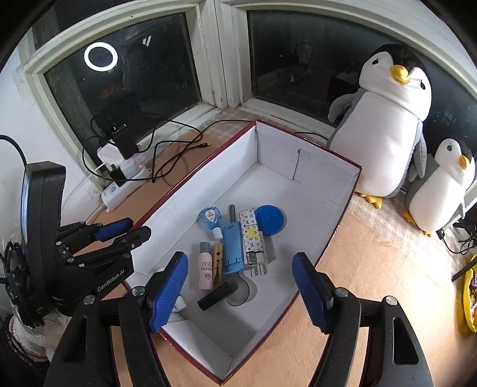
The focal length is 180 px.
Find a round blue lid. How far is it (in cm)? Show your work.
Pixel: (270, 219)
Opposite edges: (266, 204), (274, 234)
Span in pixels = sqrt((274 - 266)^2 + (234 - 204)^2) = 31 px
Physical span ≈ 5.0 cm
Depth = focal length * physical span / span in pixels = 180 * 5.0 / 31 = 29.0 cm
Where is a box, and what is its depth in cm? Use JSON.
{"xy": [265, 164], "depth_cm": 35.8}
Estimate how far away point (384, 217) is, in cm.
28.3
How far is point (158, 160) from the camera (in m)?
0.41
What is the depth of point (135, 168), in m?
0.34
